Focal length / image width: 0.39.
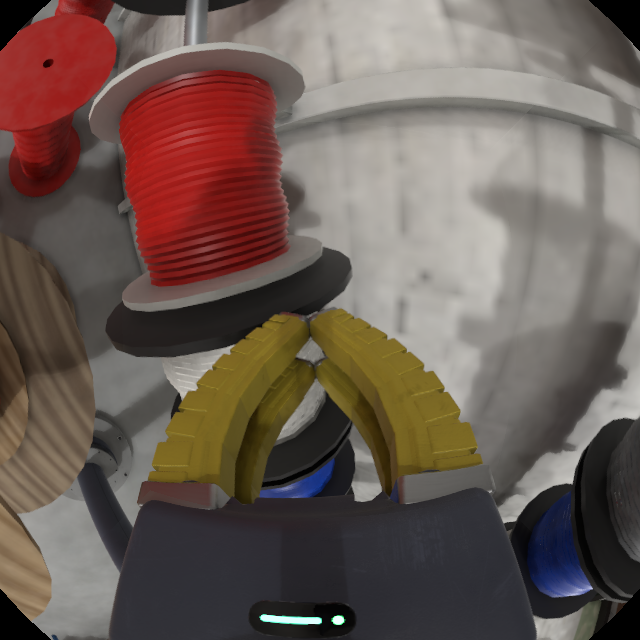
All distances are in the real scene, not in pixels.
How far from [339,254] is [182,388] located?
20.0cm

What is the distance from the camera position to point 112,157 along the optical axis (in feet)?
2.14

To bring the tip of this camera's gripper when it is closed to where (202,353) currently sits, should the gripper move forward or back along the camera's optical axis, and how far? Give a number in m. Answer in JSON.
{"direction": "forward", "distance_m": 0.025}

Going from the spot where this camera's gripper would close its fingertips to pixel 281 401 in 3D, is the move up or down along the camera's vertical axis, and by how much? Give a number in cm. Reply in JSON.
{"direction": "down", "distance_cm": 2.5}

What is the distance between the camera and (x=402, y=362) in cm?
8.9

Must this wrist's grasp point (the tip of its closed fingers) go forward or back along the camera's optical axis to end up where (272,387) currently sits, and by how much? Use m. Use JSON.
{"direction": "back", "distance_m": 0.018}

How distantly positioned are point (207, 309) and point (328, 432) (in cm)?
17.4

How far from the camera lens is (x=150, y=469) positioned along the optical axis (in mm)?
1053

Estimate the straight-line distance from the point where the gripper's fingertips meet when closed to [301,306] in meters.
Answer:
0.03

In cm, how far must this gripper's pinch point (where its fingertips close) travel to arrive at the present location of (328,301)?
3.7

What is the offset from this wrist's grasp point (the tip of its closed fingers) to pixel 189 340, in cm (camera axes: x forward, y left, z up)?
(-1.9, 6.8, 0.4)

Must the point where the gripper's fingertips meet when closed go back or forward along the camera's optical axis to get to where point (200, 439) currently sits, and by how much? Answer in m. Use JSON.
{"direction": "back", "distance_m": 0.080}

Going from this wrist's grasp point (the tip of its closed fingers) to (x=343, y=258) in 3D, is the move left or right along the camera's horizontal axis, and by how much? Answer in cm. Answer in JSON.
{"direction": "right", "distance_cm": 2.7}

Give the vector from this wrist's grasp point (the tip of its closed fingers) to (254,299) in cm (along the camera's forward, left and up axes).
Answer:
(2.2, 4.1, 2.9)

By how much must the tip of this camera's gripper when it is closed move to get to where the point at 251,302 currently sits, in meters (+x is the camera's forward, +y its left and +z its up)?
(0.018, 0.042, 0.027)

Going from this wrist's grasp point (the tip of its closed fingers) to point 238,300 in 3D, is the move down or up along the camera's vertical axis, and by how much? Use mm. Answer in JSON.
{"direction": "up", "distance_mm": 29}

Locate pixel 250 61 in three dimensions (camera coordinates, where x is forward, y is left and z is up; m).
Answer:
(0.099, 0.046, 0.172)

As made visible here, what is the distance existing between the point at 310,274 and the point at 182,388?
5.93 inches

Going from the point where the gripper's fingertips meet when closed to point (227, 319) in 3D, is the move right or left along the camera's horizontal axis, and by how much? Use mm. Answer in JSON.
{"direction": "left", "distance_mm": 52}

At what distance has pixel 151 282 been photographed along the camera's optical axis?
0.18 m
